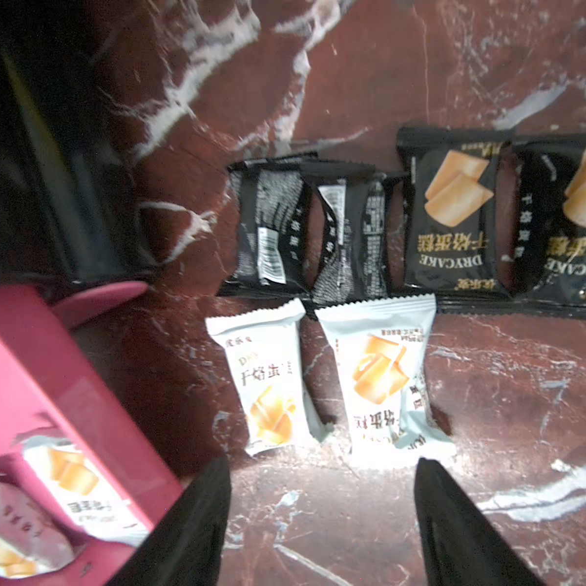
pointing line of jaws within 0.01 m of the white cookie packet near (x=375, y=332)
Return a boolean.
false
How far should I advance the hand so its fingertips are level with the white cookie packet near (x=375, y=332)?
0.07 m
